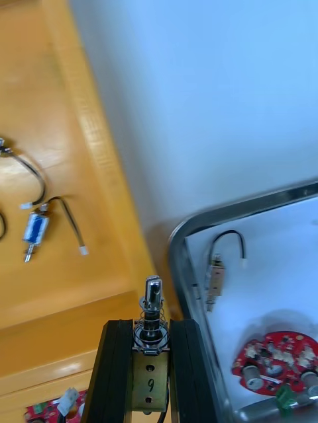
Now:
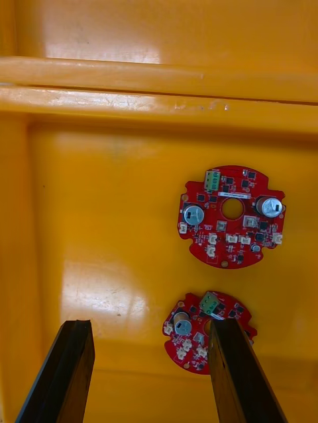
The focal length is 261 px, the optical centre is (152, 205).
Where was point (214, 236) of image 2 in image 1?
out of view
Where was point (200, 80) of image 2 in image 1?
out of view
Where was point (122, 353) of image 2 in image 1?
out of view
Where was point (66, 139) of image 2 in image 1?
out of view
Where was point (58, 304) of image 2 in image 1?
out of view
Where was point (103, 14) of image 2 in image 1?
out of view
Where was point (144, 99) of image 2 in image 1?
out of view
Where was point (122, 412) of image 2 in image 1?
out of view
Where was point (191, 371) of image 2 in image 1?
out of view
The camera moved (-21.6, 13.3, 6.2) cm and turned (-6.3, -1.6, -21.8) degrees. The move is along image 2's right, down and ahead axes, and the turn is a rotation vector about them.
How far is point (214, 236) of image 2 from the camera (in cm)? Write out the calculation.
Match in image 1: out of view, so can't triangulate
Depth: about 22.7 cm
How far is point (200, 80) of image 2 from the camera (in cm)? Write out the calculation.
Match in image 1: out of view, so can't triangulate
Depth: about 15.1 cm
